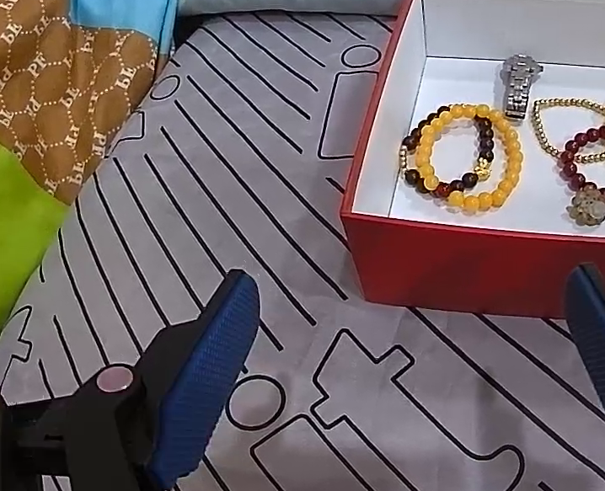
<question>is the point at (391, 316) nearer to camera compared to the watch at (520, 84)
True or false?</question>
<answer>True.</answer>
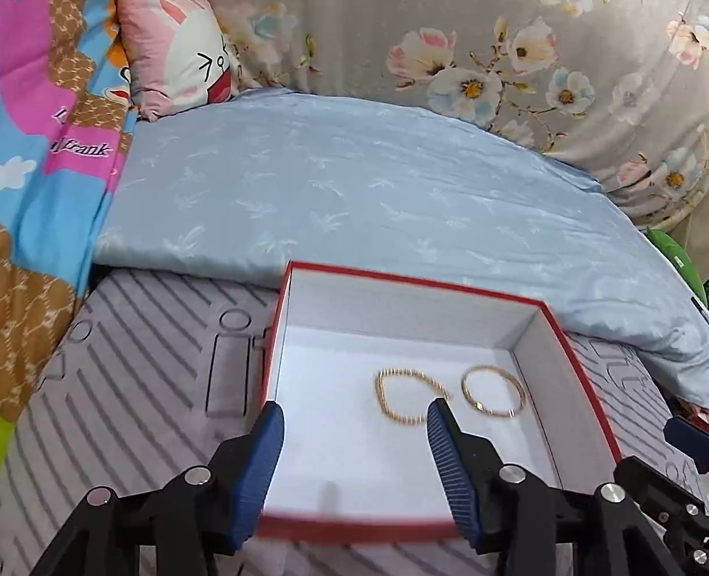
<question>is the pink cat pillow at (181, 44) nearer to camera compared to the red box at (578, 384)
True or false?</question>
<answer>False.</answer>
